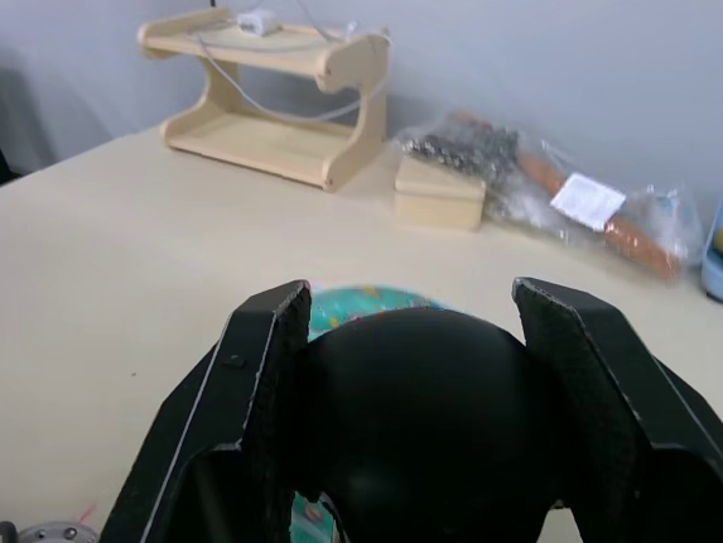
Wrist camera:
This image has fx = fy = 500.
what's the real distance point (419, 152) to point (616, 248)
0.251 m
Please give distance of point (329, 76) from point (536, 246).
0.309 m
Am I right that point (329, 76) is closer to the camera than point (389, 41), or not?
yes
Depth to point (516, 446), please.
0.066 m
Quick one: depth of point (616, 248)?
0.516 m
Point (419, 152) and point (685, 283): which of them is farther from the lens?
point (419, 152)
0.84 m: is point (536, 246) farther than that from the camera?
no
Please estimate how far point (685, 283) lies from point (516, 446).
0.532 m
